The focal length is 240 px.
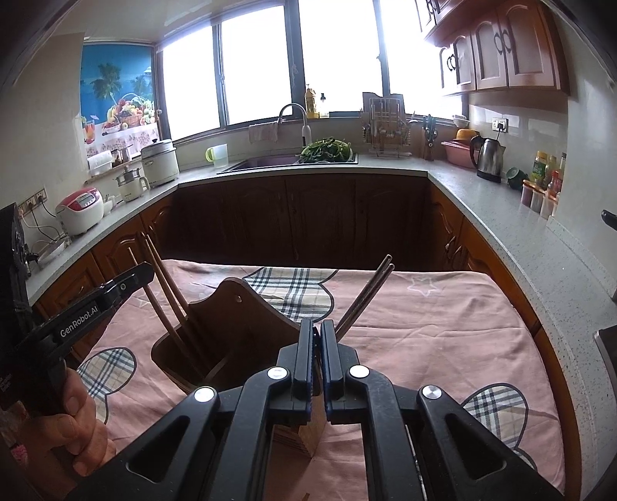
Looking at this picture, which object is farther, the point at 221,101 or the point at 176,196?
the point at 221,101

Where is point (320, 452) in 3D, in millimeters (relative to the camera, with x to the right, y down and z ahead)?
(8, 205, 200)

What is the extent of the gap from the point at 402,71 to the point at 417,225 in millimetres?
1254

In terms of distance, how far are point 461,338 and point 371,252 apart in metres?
1.02

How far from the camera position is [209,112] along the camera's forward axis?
1.63m

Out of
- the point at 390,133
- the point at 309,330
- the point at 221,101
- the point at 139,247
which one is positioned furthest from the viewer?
the point at 221,101

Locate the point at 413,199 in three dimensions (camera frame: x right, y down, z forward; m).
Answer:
(0.497, -0.322, 1.075)

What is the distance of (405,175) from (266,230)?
815 millimetres

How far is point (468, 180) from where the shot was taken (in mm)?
870

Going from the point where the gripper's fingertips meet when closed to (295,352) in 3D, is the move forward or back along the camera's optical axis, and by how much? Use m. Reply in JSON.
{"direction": "back", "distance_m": 0.036}

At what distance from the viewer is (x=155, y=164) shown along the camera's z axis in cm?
121.6

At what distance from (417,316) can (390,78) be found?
1.79 metres

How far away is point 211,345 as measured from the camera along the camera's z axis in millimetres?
206

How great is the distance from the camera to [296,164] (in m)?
1.22

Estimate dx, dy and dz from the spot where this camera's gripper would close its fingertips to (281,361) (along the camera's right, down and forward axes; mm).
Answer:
(-14, 2, -41)

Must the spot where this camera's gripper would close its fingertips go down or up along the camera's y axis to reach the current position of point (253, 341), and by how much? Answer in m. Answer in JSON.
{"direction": "down", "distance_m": 0.026}

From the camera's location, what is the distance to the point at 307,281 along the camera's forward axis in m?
0.45

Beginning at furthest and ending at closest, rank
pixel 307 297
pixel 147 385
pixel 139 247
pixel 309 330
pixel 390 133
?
pixel 390 133
pixel 139 247
pixel 307 297
pixel 147 385
pixel 309 330

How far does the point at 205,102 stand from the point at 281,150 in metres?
0.95

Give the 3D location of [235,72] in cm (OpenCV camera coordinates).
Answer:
(-65.0, -160.0, 141.8)

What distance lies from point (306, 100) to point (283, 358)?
1.73m

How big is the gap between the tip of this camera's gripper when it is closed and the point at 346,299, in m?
0.28

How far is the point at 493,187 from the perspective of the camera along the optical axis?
80.6 cm

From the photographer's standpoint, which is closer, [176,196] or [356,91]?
[176,196]

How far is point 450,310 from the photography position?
35.0 centimetres

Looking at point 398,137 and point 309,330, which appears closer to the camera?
point 309,330

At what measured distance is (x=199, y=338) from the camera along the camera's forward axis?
202 mm
